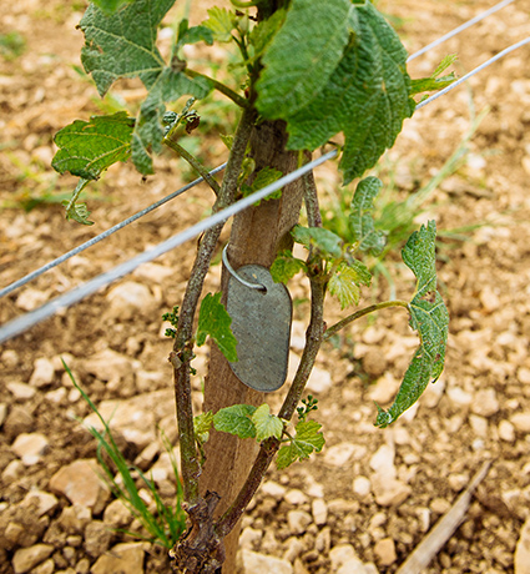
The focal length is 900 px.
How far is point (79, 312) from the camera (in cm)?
97.9
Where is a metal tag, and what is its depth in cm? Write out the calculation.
Position in the image: (260, 328)
Endpoints: (255, 265), (266, 392)
Size in the image = √((266 − 255)² + (392 − 265)²) = 127 px
True size ≈ 8.1 cm
Distance from the camera = focal length × true size ÷ size in the image = 900 × 8.1 ÷ 127 = 57.4 cm
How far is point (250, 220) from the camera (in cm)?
54.4
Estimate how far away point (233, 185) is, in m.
0.510
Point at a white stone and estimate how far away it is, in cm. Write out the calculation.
Position in the image: (130, 301)
Endpoints: (109, 302), (154, 298)
Size in the image = √((154 − 109)² + (302 − 298)²) = 45 px
True size ≈ 4.9 cm
Distance from the camera = focal length × true size ÷ size in the image = 900 × 4.9 ÷ 45 = 98.0 cm
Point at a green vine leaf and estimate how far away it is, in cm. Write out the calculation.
Position in the image: (423, 323)
Endpoints: (393, 421), (433, 221)
Size in the image = √((433 − 393)² + (421 − 221)²) = 204 px
True size ≈ 12.2 cm
Distance from the camera = focal length × true size ÷ size in the image = 900 × 12.2 ÷ 204 = 53.8 cm
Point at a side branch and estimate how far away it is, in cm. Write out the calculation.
Position in the image: (188, 315)
Endpoints: (185, 498), (248, 109)
Size in the image = √((248 − 185)² + (498 − 109)²) = 394 px
True size ≈ 23.0 cm
Distance from the camera = focal length × true size ÷ size in the image = 900 × 23.0 ÷ 394 = 52.5 cm
